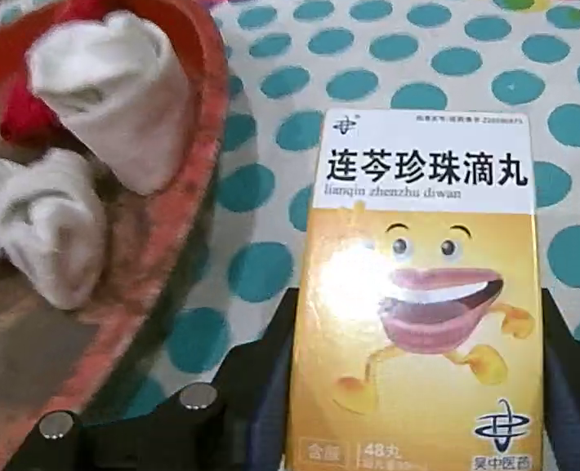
closer one? the surface at (350, 14) / the surface at (512, 307)
The surface at (512, 307)
how far away is the surface at (82, 387) from the camera in this shot
About 0.127m
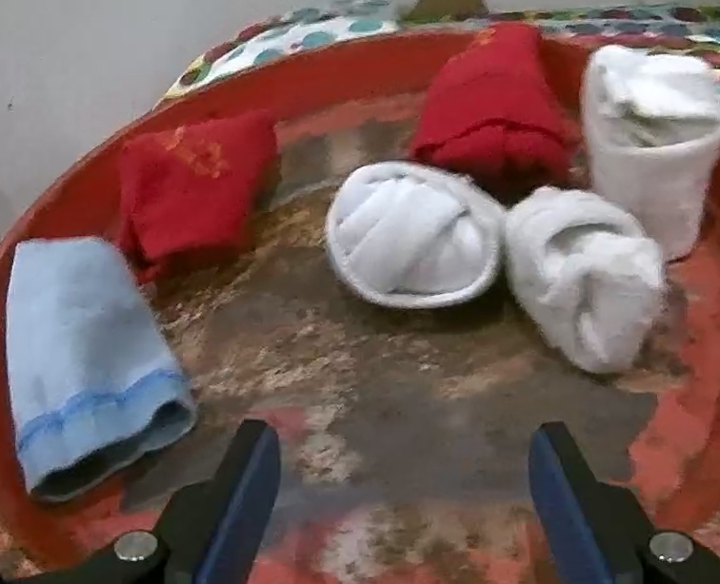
closer one? the surface at (53, 201) / the surface at (545, 288)
The surface at (545, 288)
how far away is the surface at (523, 418) from the camera in this shot
About 0.164m
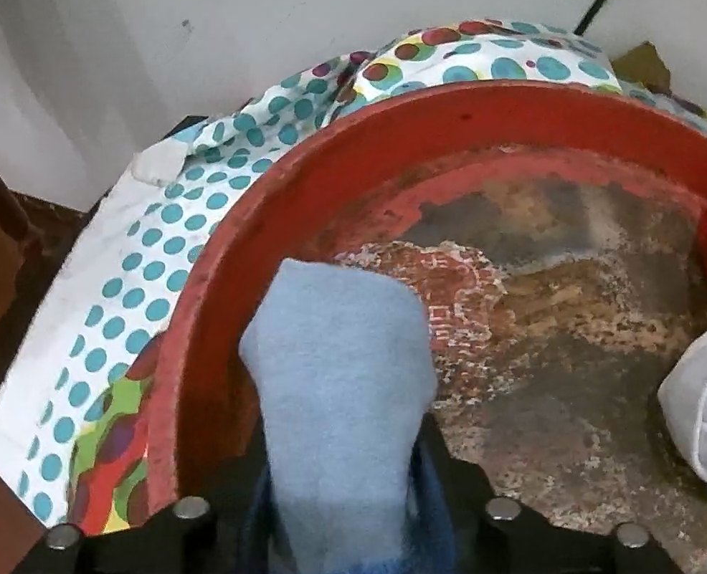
closer one? the surface at (681, 525) / the surface at (287, 98)
The surface at (681, 525)
how far away is the surface at (176, 86) from the camera in this shot
About 0.553m
